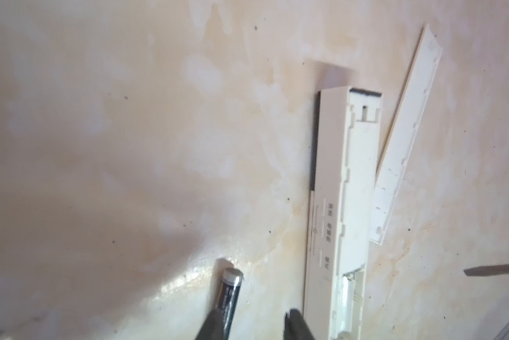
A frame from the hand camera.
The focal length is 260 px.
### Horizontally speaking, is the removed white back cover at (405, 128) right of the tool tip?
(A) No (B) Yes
(B) Yes

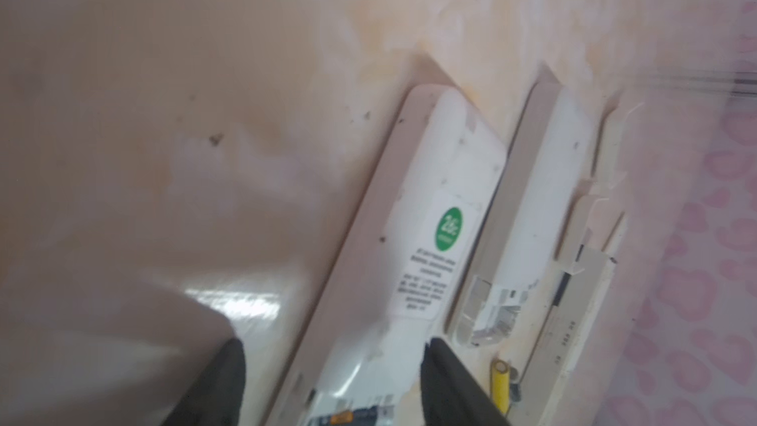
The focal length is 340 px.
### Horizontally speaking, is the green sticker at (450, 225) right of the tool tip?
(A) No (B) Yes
(B) Yes

